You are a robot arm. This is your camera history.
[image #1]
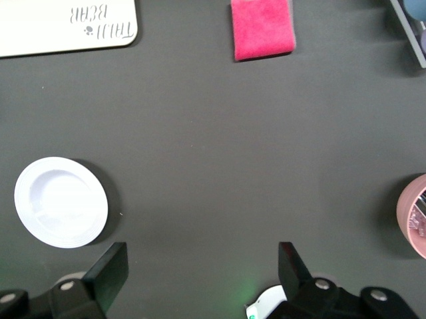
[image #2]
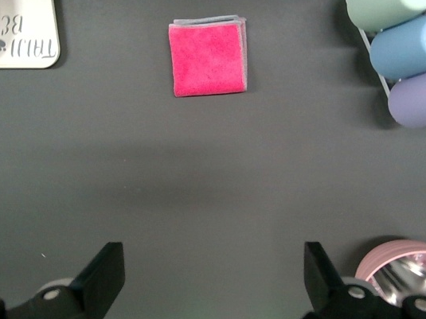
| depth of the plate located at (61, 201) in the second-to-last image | 61 centimeters |
